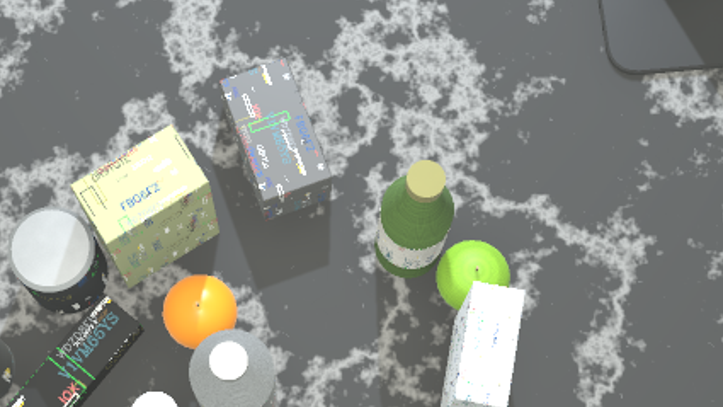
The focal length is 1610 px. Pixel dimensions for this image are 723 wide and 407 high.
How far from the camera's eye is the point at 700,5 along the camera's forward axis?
1.53 m

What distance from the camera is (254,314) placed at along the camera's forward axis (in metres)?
1.45

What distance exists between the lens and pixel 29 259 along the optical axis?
4.419 ft

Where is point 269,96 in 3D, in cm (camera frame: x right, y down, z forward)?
(-8.1, -9.5, 142.8)

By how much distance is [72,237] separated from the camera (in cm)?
135.3

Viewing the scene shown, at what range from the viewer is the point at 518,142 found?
150.3cm

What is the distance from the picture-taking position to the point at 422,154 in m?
1.50

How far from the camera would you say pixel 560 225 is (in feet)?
4.87

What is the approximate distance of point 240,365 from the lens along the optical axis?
49.38 inches

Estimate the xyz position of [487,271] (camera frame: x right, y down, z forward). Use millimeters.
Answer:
(108, 59, 1411)

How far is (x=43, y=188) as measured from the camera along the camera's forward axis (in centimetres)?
147.6
